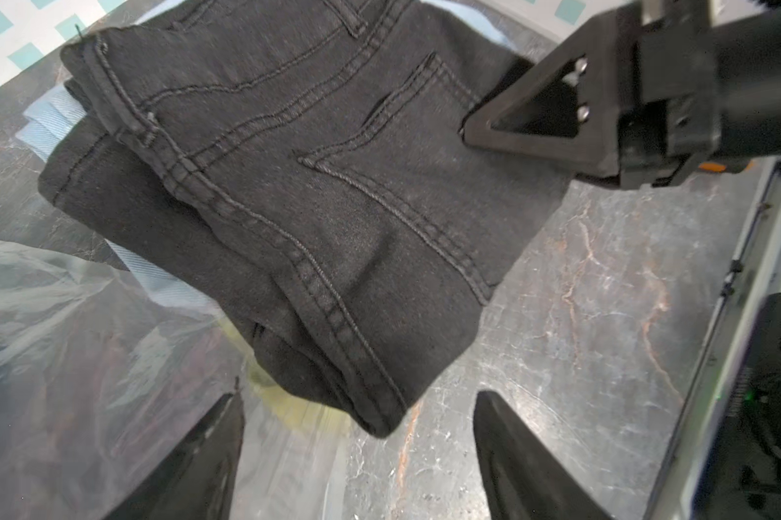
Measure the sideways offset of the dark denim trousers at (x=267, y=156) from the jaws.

46 mm left.

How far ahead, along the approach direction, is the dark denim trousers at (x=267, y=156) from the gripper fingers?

Roughly 115 mm.

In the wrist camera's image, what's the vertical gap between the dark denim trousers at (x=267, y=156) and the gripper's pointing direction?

39 mm up.

